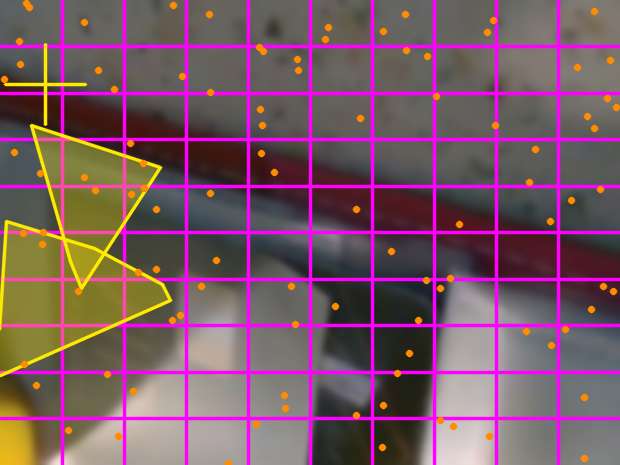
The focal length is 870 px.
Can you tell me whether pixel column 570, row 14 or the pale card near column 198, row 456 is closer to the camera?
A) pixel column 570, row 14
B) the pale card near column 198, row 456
A)

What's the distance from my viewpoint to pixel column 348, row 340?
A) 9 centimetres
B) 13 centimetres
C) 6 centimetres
A)

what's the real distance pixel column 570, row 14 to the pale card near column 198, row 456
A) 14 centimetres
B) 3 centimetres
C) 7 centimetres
C)

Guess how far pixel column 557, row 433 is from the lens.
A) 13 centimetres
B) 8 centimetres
B)

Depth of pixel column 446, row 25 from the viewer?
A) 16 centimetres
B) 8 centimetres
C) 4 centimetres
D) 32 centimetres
B)

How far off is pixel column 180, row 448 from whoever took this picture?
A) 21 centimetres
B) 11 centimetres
B)

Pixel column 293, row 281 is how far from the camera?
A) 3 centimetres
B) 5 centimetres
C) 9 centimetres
C)

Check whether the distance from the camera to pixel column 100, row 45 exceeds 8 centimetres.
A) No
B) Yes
B)

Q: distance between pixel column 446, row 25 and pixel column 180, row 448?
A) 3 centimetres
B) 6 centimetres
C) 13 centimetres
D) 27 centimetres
B)

